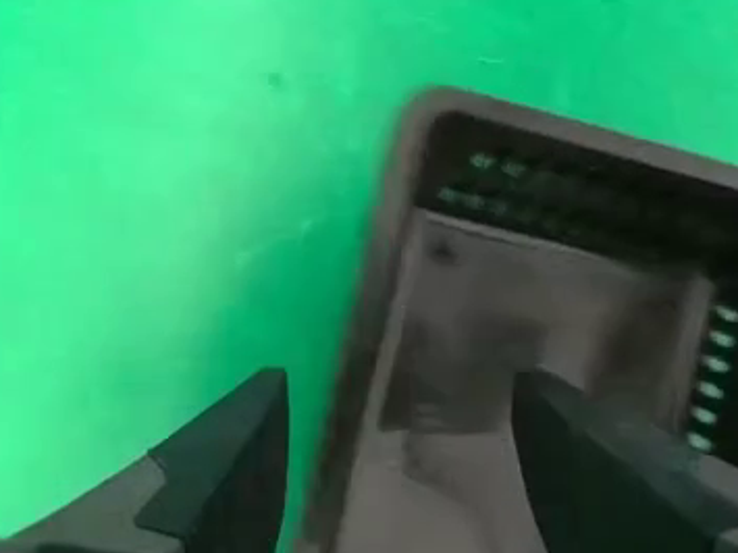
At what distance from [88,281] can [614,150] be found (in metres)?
0.135

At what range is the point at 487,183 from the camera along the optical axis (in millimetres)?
162

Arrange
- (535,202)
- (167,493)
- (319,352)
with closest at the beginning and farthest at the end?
(167,493) → (535,202) → (319,352)

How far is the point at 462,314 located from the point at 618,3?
0.342 ft

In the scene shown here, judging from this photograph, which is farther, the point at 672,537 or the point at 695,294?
the point at 695,294

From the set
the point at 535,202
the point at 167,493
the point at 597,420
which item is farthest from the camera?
the point at 535,202

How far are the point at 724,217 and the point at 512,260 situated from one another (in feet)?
0.186

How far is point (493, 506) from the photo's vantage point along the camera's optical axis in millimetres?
196

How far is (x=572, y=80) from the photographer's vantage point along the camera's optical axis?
7.94 inches

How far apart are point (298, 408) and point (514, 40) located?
0.123 metres

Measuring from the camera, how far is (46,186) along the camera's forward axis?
7.01 inches

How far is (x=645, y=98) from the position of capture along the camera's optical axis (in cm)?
20.5

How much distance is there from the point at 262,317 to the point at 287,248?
2.0 centimetres

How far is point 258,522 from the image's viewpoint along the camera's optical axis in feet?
0.272

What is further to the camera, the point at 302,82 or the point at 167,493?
the point at 302,82

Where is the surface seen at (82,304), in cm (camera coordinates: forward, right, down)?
(18.0, -7.8, 0.8)

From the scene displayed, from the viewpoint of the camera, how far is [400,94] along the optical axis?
0.194 metres

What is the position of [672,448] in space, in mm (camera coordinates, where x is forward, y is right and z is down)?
(76, 34, 19)

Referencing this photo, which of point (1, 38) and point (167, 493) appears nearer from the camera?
point (167, 493)

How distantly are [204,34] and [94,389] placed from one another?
10.2 centimetres

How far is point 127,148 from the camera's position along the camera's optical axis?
0.595 feet

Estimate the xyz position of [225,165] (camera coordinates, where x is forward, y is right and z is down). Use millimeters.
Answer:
(186, -40, -31)

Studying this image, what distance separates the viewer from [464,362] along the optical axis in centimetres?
19.4
